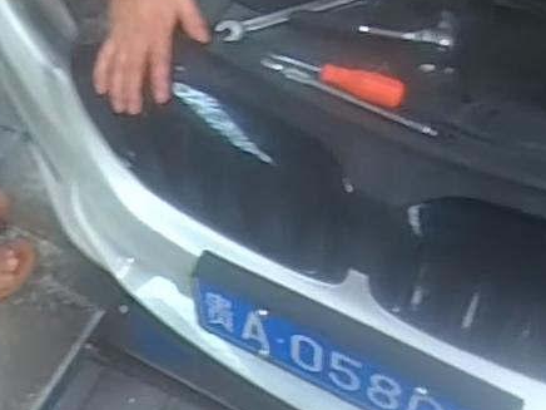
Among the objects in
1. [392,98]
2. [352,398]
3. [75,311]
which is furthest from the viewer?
[75,311]

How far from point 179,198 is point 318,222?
0.213m

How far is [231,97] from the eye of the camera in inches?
36.21

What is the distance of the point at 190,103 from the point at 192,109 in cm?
1.5

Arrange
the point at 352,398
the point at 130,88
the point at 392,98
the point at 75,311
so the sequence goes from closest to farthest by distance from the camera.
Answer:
the point at 392,98, the point at 130,88, the point at 352,398, the point at 75,311

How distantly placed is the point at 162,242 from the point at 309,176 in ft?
0.960

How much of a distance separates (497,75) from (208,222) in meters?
0.410

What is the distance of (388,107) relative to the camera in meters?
0.857

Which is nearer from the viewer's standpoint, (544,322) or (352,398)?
(544,322)

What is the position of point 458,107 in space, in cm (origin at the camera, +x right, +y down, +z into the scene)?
(20.6, -10.8, 87.1)

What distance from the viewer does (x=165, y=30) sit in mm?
932

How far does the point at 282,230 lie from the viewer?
980 mm

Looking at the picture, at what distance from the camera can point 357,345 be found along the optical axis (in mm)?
992

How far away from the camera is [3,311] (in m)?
1.571

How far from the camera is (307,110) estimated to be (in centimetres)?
85.7

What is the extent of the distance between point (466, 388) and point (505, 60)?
0.384 metres

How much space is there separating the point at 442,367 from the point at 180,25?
0.517 metres

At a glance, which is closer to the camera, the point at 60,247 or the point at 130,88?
the point at 130,88

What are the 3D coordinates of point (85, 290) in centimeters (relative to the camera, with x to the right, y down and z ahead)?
(-38.8, 17.6, 160.4)

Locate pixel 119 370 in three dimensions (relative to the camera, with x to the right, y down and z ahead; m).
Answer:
(-0.329, 0.355, 1.656)

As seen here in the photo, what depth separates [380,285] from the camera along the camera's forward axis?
0.941m

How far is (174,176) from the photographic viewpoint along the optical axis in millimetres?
1027
